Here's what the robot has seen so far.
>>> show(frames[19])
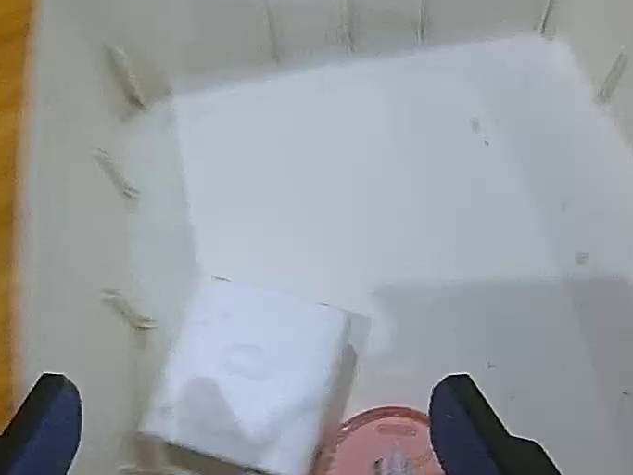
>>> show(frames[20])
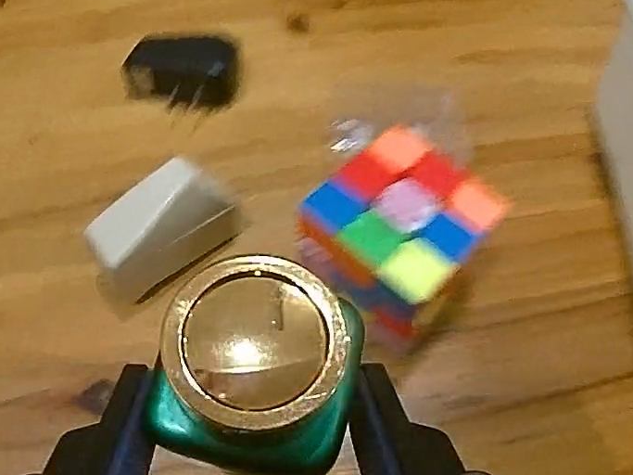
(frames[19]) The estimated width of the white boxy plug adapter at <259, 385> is 5.2 centimetres.
